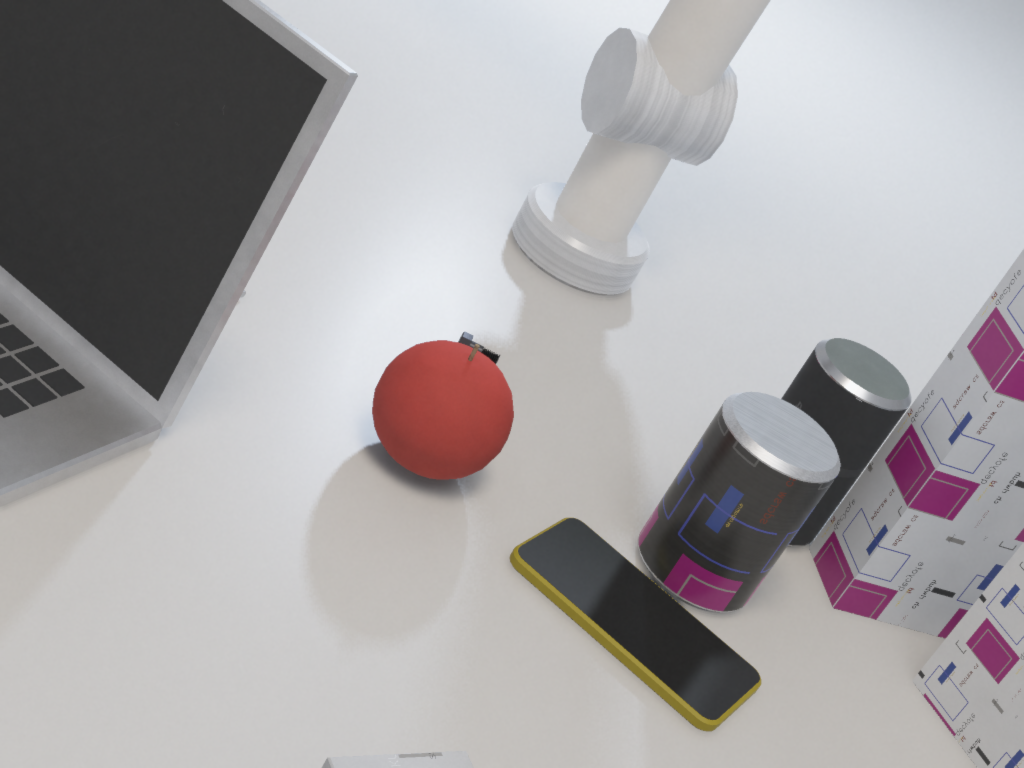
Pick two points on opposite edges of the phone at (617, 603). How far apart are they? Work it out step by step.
Physical span ≈ 14.3 cm
Edges: (538, 534), (737, 708)
Span in pixels = √((737 - 538)² + (708 - 534)²) = 264 px
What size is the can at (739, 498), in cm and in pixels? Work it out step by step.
Physical span ≈ 12.7 cm
Edges: (675, 596), (799, 409)
Span in pixels = √((799 - 675)² + (596 - 409)²) = 224 px
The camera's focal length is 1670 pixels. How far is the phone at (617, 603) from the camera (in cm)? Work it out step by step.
Depth = focal length × physical span / span in pixels = 1670 × 14.3 / 264 = 90.5 cm
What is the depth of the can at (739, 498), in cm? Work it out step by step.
Depth = focal length × physical span / span in pixels = 1670 × 12.7 / 224 = 94.7 cm
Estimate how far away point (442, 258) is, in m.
1.15
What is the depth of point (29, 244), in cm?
87.1
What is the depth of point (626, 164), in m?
1.16
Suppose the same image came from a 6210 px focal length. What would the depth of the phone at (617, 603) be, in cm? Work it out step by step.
Depth = focal length × physical span / span in pixels = 6210 × 14.3 / 264 = 336.4 cm
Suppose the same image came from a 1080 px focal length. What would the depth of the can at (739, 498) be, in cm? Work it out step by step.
Depth = focal length × physical span / span in pixels = 1080 × 12.7 / 224 = 61.2 cm
